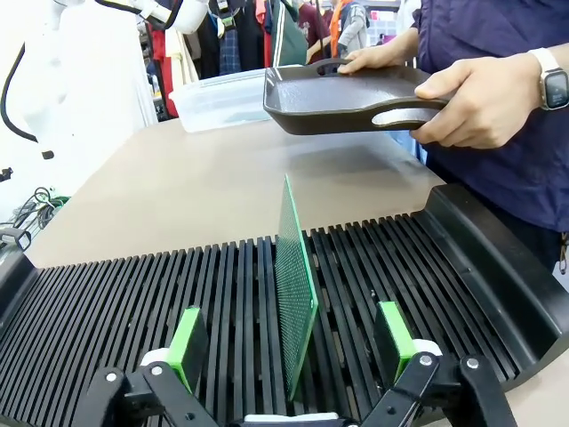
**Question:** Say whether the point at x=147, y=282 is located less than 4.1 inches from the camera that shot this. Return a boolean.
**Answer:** False

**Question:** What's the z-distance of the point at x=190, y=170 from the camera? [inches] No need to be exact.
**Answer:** 20 inches

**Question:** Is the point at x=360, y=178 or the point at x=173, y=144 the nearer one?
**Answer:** The point at x=360, y=178

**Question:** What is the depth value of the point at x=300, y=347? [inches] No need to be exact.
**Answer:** 6 inches

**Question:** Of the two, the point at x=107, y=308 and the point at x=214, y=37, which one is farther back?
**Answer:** The point at x=214, y=37

